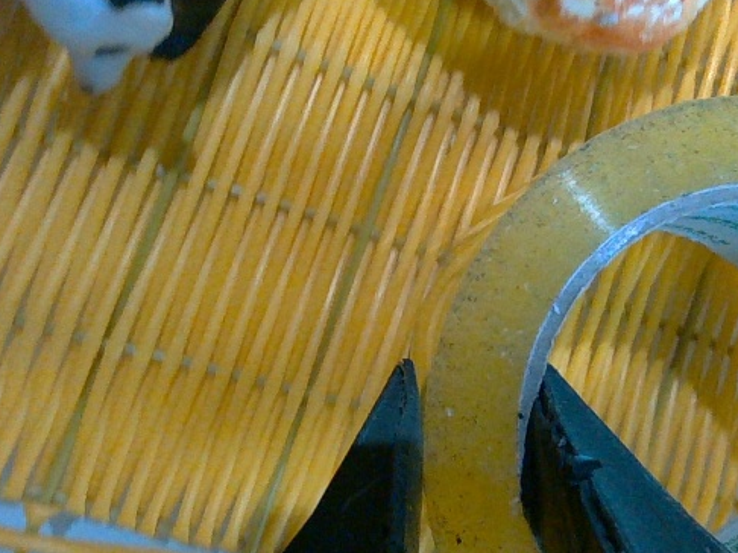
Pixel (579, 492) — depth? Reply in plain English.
Depth: 71 millimeters.

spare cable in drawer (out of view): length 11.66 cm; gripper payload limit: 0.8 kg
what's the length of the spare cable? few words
11.66 cm

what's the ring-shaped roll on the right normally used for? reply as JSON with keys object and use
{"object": "roll of tape", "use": "sticking or sealing things together"}

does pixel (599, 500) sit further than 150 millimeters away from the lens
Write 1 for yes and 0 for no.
0

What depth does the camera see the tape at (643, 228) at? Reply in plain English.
Maybe 89 millimeters.

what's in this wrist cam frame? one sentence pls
A close-up of a yellow slatted mat with a roll of tape on the right, dark gripper fingers at the bottom edge, and two partly visible objects along the top, one black and white and one orange and white.

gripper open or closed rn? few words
Open, fingers apart

